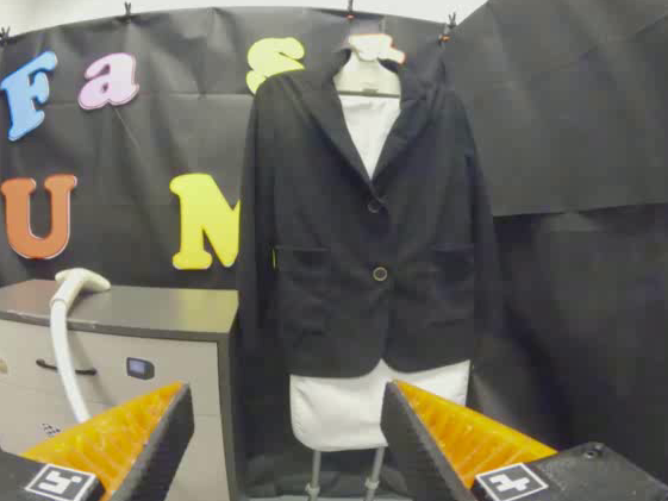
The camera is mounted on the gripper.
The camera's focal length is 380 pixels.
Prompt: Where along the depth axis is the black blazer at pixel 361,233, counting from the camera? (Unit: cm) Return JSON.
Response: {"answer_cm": 63.6}

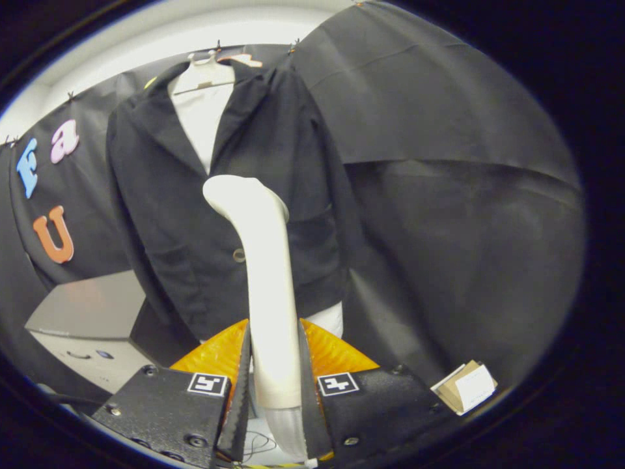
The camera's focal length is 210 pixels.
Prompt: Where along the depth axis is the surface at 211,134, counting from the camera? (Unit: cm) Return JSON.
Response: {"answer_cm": 28.0}

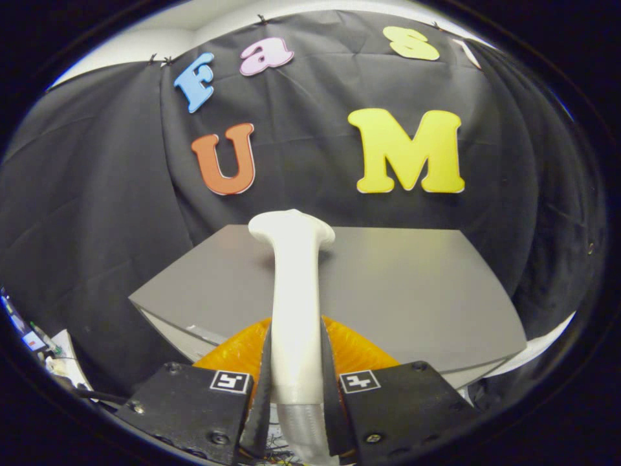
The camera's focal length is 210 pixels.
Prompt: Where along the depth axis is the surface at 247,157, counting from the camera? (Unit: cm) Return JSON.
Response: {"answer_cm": 68.3}

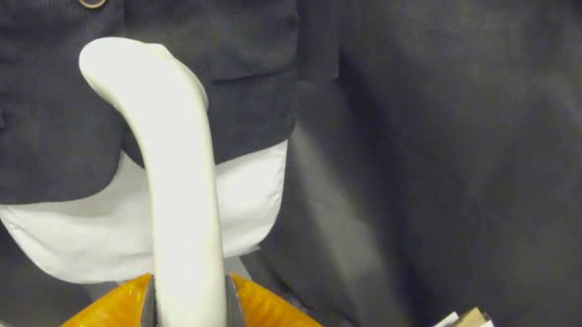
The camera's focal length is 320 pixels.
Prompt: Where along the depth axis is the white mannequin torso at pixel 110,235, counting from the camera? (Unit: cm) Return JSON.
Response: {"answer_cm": 27.8}

